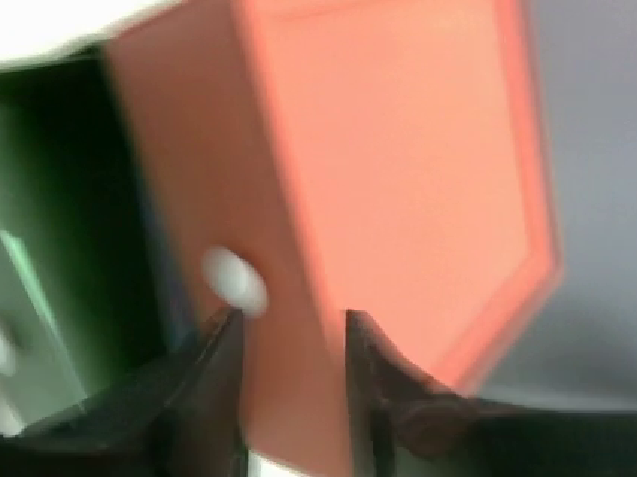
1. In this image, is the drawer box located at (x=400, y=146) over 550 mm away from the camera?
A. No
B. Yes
A.
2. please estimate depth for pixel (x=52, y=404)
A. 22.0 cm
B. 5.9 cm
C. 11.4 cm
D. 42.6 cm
A.
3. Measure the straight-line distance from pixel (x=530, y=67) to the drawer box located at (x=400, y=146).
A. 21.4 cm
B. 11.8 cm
A.
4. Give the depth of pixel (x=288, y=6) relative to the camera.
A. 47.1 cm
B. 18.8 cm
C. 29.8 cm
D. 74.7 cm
B.
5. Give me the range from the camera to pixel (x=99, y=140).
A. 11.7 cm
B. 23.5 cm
B.
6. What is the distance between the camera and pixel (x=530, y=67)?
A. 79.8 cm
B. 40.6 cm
B.
